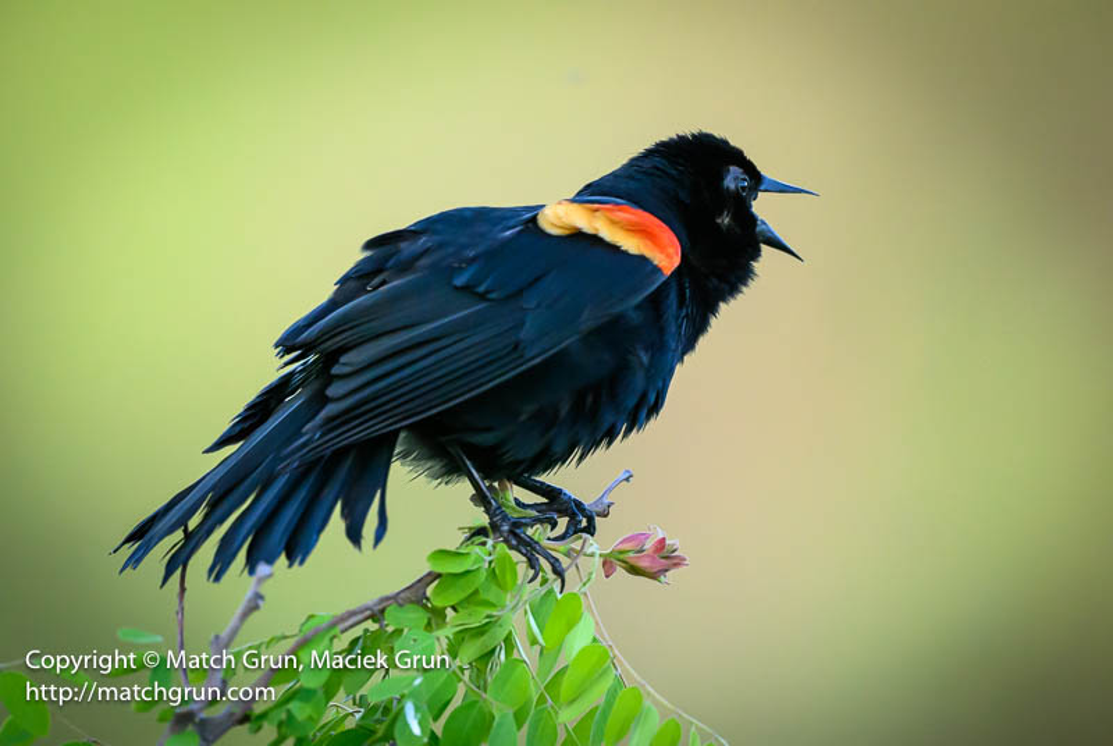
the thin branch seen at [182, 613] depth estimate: 32.5cm.
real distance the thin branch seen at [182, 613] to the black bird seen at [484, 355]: 11.4cm.
